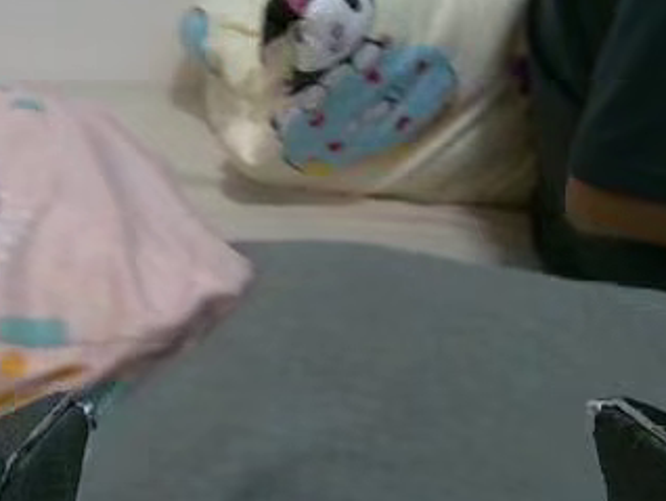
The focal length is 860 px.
(1) How far into the scene is the surface at (344,288), counting from the camera?
Solution: 43.8 cm
(2) How far into the scene is the surface at (68,422), counting from the camera?
Solution: 9.8 cm
(3) How far into the scene is the surface at (616,131), counting from the camera?
Solution: 58.8 cm
(4) How far into the scene is the surface at (264,386), counting from the camera?
Solution: 37.7 cm
(5) How far into the scene is the surface at (616,351), counting from the camera?
Solution: 40.6 cm
(6) How far into the scene is the surface at (300,258), counting from the camera?
Solution: 47.7 cm
(7) Is the surface at (587,122) nearer than 80 cm to the camera or not? Yes or no?
Solution: Yes
(8) Give an estimate of the distance between the surface at (264,386) and the surface at (616,351).
Solution: 16.7 cm
